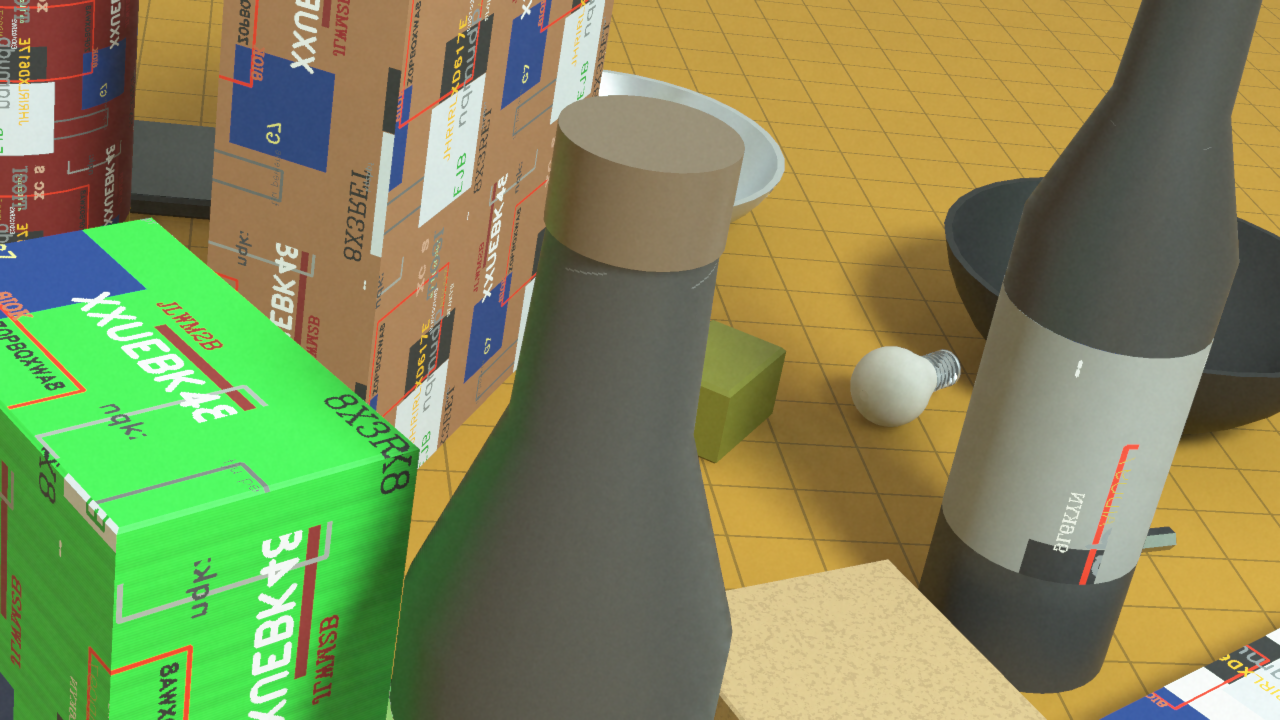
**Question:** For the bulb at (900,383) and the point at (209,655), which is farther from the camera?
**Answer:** the bulb at (900,383)

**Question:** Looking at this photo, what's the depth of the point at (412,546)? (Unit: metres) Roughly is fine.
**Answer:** roughly 0.61 m

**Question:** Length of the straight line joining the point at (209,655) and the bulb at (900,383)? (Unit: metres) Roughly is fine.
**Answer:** roughly 0.38 m

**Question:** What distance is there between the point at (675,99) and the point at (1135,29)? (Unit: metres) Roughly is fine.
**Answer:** roughly 0.38 m

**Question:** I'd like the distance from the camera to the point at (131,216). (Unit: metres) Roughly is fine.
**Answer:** roughly 0.77 m

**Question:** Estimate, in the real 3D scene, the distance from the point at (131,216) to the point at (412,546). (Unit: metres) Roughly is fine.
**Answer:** roughly 0.23 m

